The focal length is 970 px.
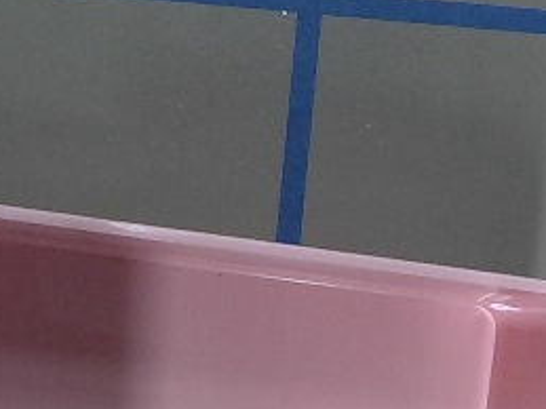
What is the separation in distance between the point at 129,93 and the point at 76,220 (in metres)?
0.115

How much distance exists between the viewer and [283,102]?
39.7 cm

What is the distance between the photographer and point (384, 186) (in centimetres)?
39.5

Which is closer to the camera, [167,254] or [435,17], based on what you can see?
[167,254]

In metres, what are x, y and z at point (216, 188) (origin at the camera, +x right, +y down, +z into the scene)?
(-0.023, -0.006, 0.395)

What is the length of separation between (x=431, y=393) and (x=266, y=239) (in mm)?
90

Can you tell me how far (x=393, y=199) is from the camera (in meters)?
0.395

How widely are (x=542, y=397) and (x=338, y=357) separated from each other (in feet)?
0.290

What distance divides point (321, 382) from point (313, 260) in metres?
0.111

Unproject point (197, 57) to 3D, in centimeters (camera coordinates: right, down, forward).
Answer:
(-3.1, -6.0, 39.8)

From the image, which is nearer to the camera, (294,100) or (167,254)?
(167,254)

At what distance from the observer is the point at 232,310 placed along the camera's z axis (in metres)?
0.390

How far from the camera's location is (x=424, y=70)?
39.7 cm

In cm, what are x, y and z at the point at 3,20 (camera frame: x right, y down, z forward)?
(-10.9, -7.5, 39.9)

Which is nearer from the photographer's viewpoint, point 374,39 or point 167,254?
point 167,254

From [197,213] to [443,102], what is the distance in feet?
0.361

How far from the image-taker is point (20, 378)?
389mm

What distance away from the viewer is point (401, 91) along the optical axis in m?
0.397

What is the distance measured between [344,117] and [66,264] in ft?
0.416

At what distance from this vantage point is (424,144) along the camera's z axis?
0.396 meters

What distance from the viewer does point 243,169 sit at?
15.58 inches
